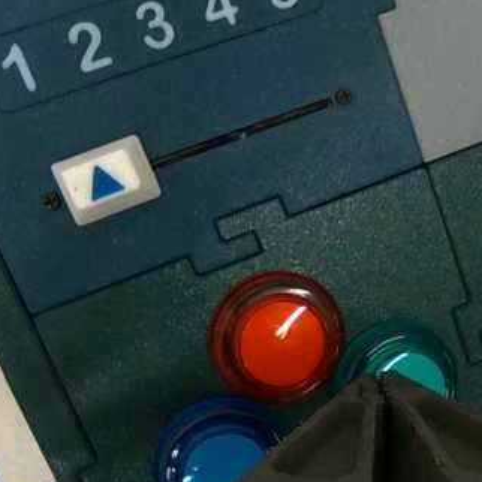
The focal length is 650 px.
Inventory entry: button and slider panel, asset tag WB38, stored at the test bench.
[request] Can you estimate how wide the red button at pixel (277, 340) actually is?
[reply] 0.032m
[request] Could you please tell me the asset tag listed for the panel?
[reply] The panel's asset tag is WB38.
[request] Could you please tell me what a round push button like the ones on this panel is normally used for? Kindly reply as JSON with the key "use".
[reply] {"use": "pressing to trigger an action or send a signal"}
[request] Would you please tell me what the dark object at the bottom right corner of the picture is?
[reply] The gripper's fingers
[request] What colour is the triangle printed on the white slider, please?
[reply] The triangle is blue.
